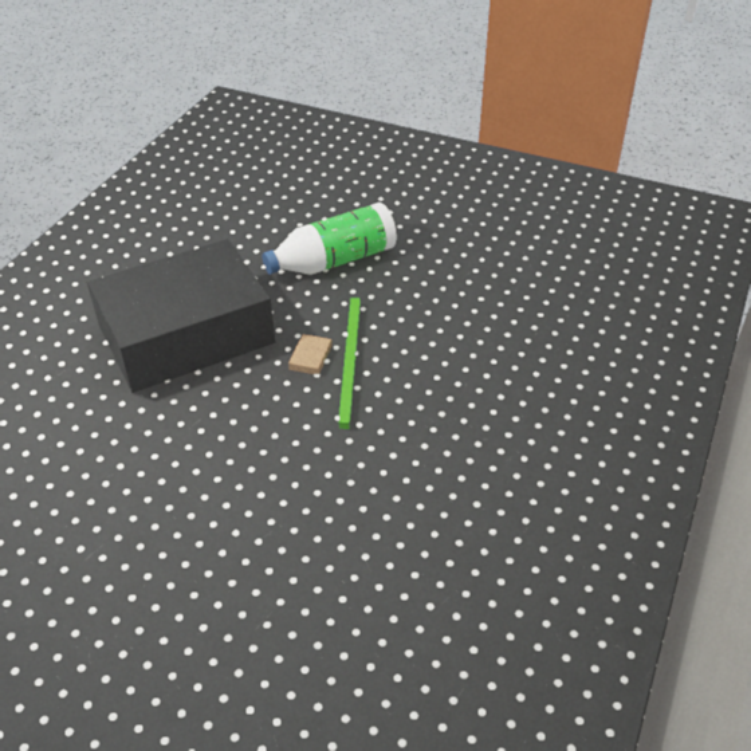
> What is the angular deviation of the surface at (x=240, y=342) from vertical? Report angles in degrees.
0
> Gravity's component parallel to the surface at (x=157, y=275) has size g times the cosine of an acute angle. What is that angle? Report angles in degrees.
90
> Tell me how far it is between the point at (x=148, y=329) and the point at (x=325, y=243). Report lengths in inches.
11.1
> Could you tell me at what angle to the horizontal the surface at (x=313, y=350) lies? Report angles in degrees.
0
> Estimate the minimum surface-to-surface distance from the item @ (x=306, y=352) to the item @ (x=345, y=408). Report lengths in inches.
0.8
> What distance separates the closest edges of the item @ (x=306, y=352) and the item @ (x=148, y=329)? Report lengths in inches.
1.3
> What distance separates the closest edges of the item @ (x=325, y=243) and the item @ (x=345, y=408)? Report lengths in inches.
2.7
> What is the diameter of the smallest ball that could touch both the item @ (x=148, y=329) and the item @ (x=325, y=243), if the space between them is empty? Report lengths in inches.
1.7
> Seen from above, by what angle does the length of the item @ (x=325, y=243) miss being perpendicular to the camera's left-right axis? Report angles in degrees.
62
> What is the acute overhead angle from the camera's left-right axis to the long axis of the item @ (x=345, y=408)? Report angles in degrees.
87
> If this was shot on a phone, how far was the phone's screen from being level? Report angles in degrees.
46
